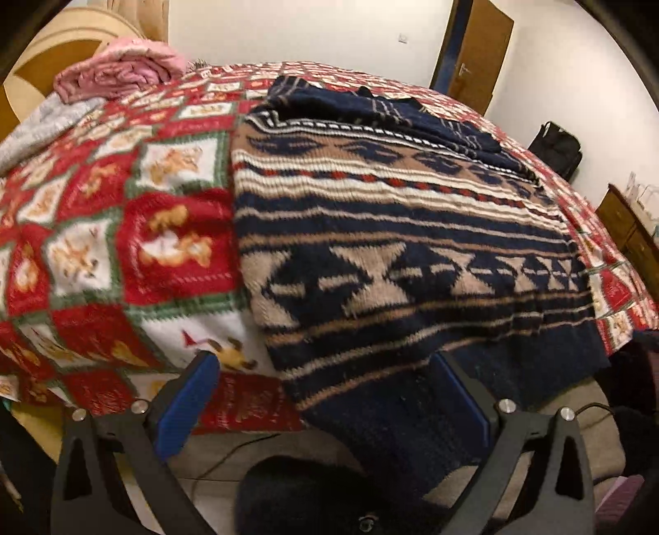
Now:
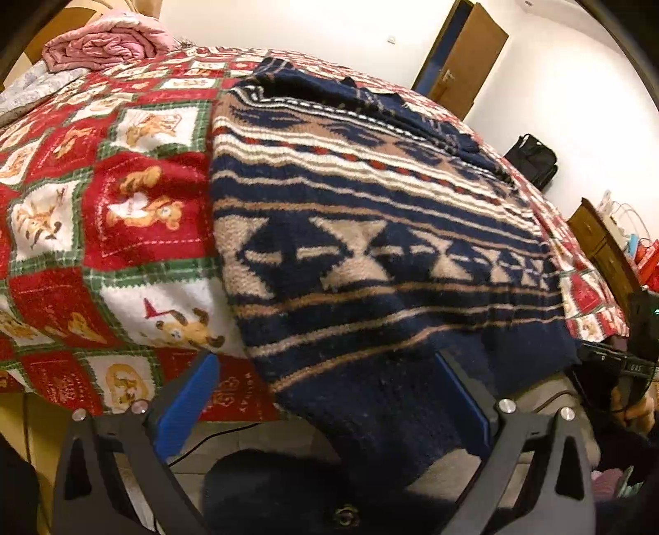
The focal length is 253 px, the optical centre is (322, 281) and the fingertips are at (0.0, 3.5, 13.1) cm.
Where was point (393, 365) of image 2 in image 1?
[412, 383]
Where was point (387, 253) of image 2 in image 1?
[407, 276]
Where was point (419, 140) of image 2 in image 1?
[438, 148]
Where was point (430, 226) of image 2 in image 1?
[451, 241]
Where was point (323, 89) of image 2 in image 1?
[338, 108]
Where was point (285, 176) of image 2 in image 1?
[304, 207]
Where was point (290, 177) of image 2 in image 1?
[310, 207]
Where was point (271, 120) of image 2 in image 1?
[288, 147]
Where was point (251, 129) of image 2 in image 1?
[269, 159]
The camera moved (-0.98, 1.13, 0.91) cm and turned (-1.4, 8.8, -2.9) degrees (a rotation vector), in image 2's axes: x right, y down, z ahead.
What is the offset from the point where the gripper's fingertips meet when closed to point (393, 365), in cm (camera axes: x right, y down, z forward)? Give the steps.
In image 1: (412, 383)
Lens distortion: too large to triangulate
Depth: about 13.1 cm
Right of the camera: about 3.9 cm
Down from the camera: about 4.7 cm
Offset = (right, down, depth) - fingertips = (3.9, 4.7, 13.1) - (0.0, 3.5, 13.1) = (3.9, 1.2, 0.0) cm
Between the fingers? maybe
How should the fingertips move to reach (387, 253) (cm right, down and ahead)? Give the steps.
In image 1: (407, 276)
Lens distortion: too large to triangulate
Depth: about 14.2 cm
Right of the camera: about 3.8 cm
Down from the camera: about -1.6 cm
Offset = (right, down, depth) - fingertips = (3.8, -1.6, 14.2) - (0.0, 3.5, 13.1) = (3.8, -5.1, 1.1) cm
Between the fingers? no
